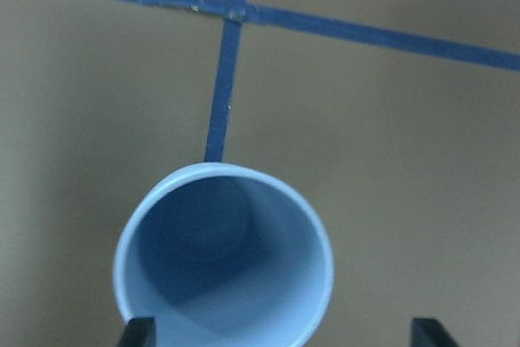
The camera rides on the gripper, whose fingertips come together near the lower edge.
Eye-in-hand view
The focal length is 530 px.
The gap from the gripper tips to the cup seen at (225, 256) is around 137 mm.
